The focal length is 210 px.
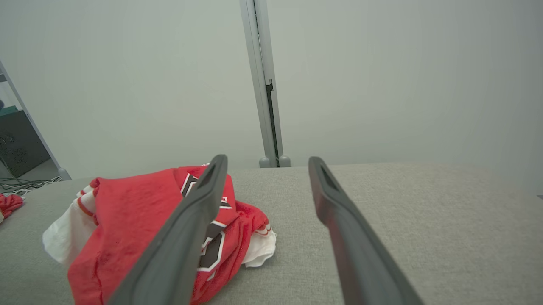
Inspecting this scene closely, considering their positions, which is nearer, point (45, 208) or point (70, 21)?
point (45, 208)

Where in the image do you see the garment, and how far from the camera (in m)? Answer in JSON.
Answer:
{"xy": [127, 220], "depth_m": 0.150}

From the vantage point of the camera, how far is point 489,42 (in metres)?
0.480

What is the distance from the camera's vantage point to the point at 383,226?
0.250m

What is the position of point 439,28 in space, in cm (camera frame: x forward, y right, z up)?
(48.8, 41.4, 29.8)

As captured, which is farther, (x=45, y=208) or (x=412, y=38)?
(x=412, y=38)

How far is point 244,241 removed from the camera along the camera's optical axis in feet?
0.677

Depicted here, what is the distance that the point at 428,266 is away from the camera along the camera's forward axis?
0.650 feet

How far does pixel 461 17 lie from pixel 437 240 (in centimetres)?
55.7

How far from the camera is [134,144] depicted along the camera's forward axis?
789mm

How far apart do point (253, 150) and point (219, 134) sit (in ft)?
0.425

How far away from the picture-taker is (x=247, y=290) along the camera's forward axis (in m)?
0.200

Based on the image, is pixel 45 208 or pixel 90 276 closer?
pixel 90 276

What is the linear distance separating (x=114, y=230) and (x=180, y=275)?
122 mm

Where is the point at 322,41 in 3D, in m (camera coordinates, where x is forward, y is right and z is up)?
(0.547, 0.138, 0.288)

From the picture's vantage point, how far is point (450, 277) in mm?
186

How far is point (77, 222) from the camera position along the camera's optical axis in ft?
0.554

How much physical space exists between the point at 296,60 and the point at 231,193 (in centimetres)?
46.4
